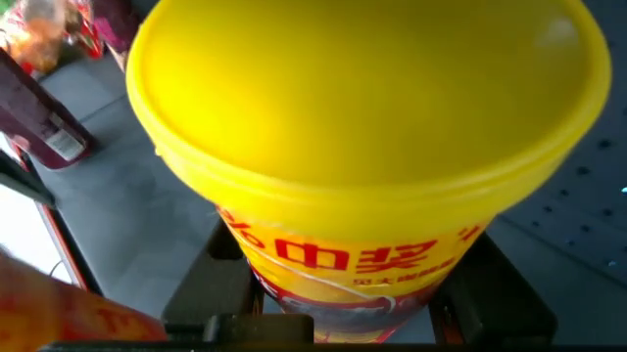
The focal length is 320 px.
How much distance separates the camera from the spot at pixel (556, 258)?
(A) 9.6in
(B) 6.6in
A
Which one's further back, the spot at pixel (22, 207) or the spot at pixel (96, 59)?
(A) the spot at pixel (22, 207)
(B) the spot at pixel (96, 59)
B
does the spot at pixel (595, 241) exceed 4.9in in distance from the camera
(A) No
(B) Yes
B
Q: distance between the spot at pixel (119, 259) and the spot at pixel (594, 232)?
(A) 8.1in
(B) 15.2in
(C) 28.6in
B
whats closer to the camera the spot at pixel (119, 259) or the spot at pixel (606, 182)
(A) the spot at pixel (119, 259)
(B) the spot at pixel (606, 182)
B
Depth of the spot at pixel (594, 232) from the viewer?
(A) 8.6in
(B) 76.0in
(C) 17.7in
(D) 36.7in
A
